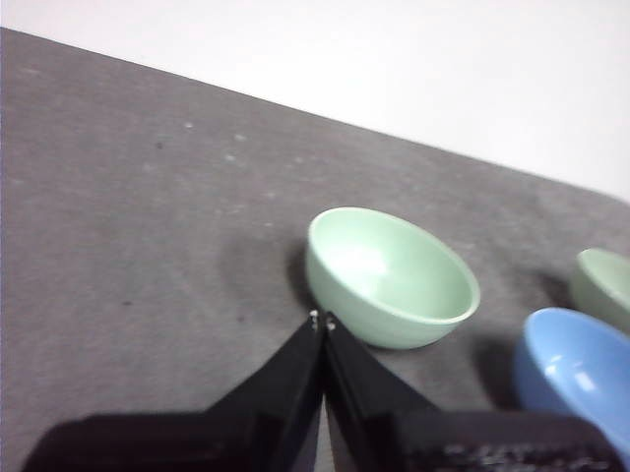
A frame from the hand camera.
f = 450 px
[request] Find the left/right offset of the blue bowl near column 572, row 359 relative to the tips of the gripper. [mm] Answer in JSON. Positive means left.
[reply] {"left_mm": -206}
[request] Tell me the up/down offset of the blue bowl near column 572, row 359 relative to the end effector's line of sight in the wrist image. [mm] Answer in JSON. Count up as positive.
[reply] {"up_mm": -153}
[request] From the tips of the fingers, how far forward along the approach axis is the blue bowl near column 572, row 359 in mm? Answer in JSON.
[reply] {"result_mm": 197}
